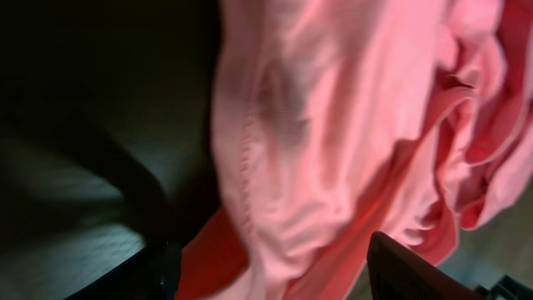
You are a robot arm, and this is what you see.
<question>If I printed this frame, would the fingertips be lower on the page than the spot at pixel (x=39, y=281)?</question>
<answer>no</answer>
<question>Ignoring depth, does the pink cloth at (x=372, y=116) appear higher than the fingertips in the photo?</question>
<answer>yes</answer>
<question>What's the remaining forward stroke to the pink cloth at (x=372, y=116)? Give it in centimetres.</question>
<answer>5.1 cm</answer>
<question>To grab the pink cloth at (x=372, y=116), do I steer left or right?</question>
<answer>right</answer>
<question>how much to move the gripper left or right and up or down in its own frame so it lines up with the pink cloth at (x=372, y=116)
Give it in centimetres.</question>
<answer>5.0 cm right, then 3.1 cm up</answer>
